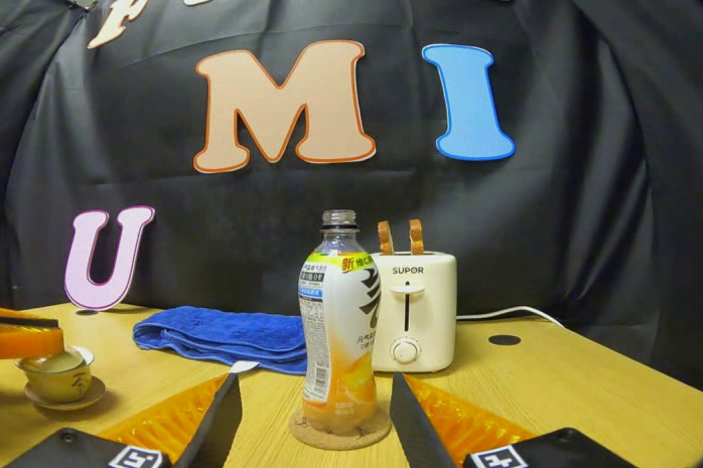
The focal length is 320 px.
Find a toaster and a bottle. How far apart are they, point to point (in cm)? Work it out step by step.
Toaster: pixel (415, 311), depth ≈ 28.8 cm
Bottle: pixel (337, 324), depth ≈ 18.3 cm
Offset in the image plane ≈ 8.1 cm
Depth offset = 28.8 - 18.3 = 10.5 cm
Straight-line distance = √(offset in the image plane² + depth offset²) = √(8.1² + 10.5²) = 13.3 cm
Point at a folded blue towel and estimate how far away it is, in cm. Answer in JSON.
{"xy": [226, 338], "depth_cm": 36.9}
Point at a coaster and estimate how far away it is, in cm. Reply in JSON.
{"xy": [340, 431], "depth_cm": 19.1}
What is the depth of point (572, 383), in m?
0.22
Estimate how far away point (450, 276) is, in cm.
28.7
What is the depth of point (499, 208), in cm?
48.7
